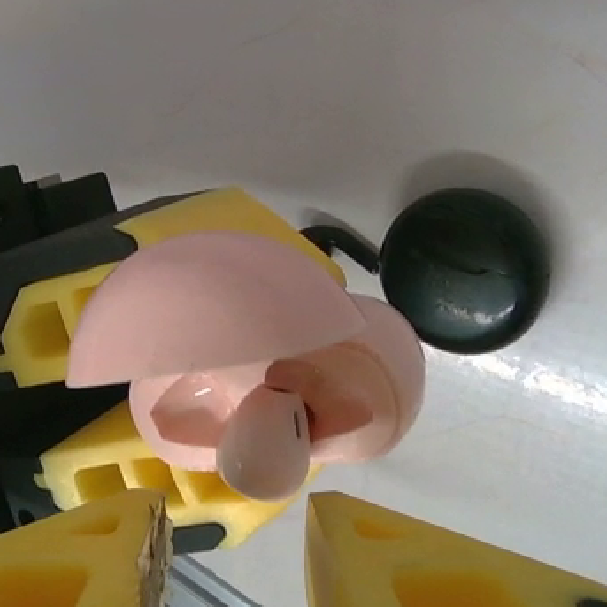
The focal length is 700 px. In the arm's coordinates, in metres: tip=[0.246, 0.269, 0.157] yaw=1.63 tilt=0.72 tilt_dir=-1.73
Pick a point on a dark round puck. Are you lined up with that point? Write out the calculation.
Dark round puck: pixel (464, 269)
Going straight down, the gripper lands at: (265, 500)
Error right in the picture ≈ -0.020 m (as if seen from straight overhead; perspective puts the point's pixel right of the landing spot)
Error up in the picture ≈ 0.001 m
Picture right, in the arm's axes = (cos(yaw), sin(yaw)) = (cos(1.63), sin(1.63)) = (-0.059, 0.998)
Picture up, in the arm's axes = (-sin(yaw), cos(yaw)) = (-0.998, -0.059)
Move = error right × picture right + error up × picture up = -0.020 × (-0.059, 0.998) + 0.001 × (-0.998, -0.059) = (0.000, -0.020) m
Goal = tip + move = (0.246, 0.269) + (0.000, -0.020) = (0.246, 0.249) m
Distance to move = √(0.000² + (-0.020)²) = 0.02000 m
Lined up (within 0.02 m)? 0.02000 ≥ 0.02, so no
